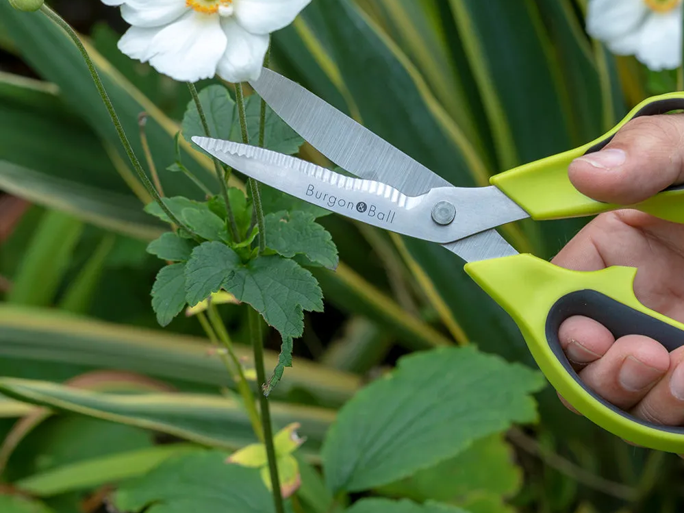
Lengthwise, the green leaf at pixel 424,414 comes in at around 96 millimeters.
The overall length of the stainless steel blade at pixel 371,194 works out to 122 millimeters.
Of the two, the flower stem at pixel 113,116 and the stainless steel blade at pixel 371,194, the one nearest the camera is the flower stem.
